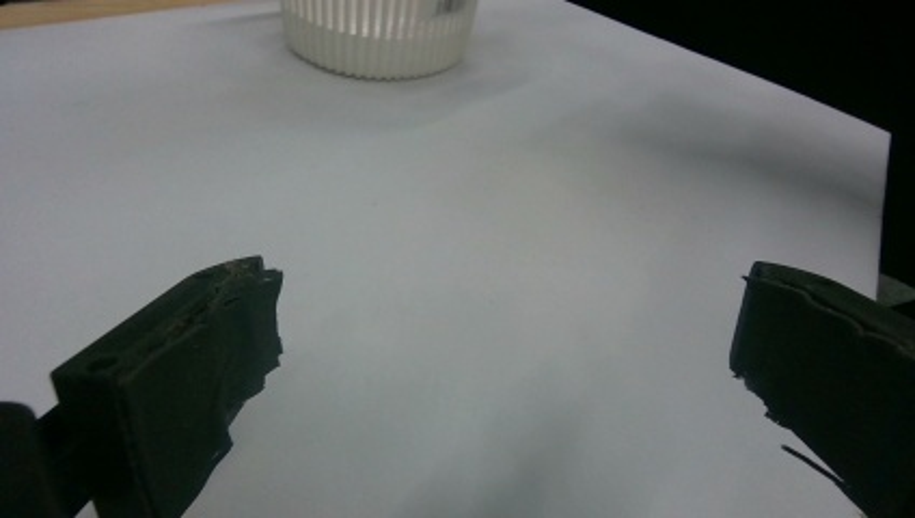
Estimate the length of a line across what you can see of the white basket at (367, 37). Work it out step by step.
True size ≈ 13.3 cm
Opposite edges: (288, 39), (467, 39)
Apparent size = 467 - 288 = 179 px
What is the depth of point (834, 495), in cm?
16.9
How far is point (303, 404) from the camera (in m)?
0.157
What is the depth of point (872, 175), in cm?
37.7
